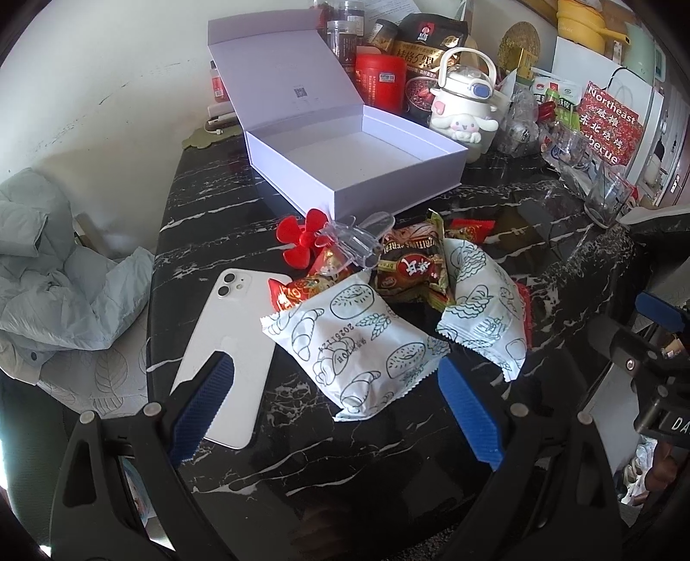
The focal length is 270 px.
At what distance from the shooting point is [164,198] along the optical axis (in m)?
0.621

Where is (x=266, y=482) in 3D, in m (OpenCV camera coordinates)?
(-0.045, 0.132, 0.128)

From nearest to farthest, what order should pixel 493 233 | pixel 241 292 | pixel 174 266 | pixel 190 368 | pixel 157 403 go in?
pixel 157 403, pixel 190 368, pixel 241 292, pixel 174 266, pixel 493 233

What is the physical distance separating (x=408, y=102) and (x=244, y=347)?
54.8cm

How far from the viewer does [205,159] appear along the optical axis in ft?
1.321

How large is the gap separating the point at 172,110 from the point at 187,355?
613 mm

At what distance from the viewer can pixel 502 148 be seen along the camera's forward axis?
426mm

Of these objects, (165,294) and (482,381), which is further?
(165,294)

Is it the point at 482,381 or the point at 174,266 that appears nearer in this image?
the point at 482,381

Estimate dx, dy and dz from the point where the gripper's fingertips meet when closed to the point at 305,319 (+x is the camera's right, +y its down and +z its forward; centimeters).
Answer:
(-1.9, -0.9, 2.8)

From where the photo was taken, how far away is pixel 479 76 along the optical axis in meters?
0.261

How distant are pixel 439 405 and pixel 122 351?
0.642 m

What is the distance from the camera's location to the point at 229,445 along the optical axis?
0.451 feet

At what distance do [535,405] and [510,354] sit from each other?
0.064 meters

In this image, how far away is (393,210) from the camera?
0.922 feet

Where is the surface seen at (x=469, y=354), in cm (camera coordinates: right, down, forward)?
(10.5, 6.2, 18.4)

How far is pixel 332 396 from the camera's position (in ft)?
0.464

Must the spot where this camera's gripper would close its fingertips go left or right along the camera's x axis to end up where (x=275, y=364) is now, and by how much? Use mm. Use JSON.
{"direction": "left", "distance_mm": 44}

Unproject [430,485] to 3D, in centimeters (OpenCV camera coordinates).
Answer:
(6.1, 13.6, 12.5)

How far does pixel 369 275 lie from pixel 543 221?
1.020ft

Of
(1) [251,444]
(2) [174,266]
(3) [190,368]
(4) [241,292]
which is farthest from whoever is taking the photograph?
(2) [174,266]

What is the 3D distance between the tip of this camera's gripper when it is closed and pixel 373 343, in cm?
2.9

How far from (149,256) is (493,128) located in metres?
0.796

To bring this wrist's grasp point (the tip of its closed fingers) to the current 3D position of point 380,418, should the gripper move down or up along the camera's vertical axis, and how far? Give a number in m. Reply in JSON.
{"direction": "down", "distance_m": 0.060}

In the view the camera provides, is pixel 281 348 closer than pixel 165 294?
Yes

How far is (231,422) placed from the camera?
14.8 cm

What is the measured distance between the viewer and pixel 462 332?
15.5 centimetres
